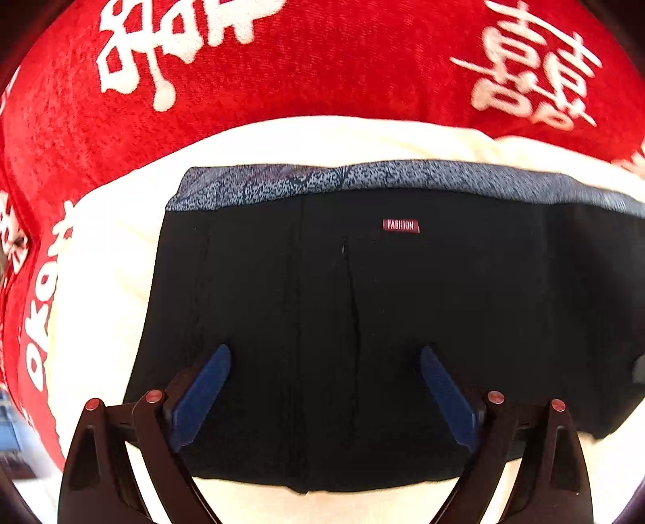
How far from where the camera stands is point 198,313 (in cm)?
12.8

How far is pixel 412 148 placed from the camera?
163mm

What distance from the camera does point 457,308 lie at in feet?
0.39

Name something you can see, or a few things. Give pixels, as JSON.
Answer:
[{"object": "cream sheet", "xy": [109, 282]}]

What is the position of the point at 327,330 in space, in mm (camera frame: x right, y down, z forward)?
(1, 27, 121)

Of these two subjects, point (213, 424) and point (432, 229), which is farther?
point (432, 229)

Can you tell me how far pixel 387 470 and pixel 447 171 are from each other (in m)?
0.18

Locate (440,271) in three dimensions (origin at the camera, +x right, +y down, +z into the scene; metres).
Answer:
(0.063, -0.002, 0.128)

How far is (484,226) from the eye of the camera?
135 mm

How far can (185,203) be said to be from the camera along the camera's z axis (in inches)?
6.17

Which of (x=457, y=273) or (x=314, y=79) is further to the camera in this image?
(x=314, y=79)

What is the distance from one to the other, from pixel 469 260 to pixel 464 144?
11.7 centimetres

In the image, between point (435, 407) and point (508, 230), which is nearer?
point (435, 407)

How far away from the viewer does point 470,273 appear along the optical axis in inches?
4.97

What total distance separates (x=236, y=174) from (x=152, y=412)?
0.15 meters

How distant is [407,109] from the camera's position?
7.53 inches

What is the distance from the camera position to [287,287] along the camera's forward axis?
130mm

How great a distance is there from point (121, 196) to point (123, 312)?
12.7cm
